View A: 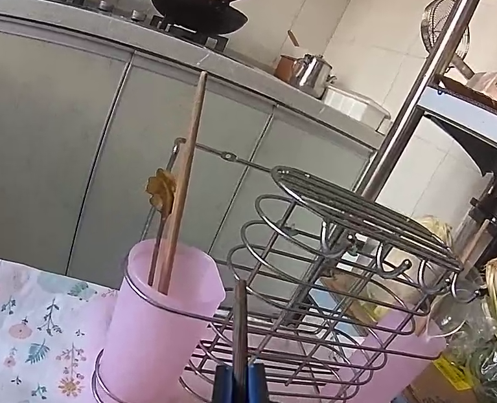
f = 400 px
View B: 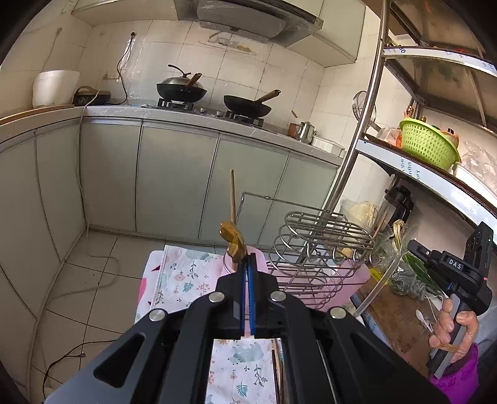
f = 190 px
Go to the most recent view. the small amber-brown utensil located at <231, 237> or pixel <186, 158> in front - The small amber-brown utensil located at <231, 237>.
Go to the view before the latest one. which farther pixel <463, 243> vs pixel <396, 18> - Pixel <396, 18>.
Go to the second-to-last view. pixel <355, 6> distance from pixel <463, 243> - 1.208 m.
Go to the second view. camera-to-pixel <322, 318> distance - 0.070 m.
